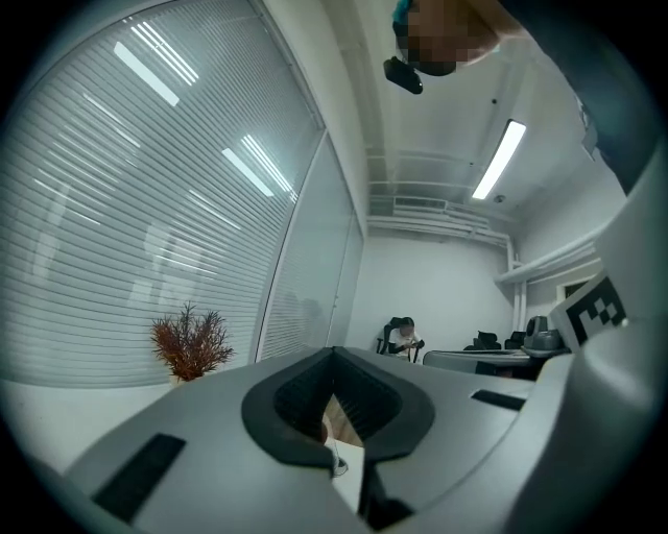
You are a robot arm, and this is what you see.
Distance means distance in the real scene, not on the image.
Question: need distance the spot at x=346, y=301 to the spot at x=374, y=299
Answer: 0.71m

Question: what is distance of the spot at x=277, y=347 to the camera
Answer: 0.82m

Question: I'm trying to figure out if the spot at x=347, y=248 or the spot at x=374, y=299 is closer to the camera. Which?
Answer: The spot at x=347, y=248

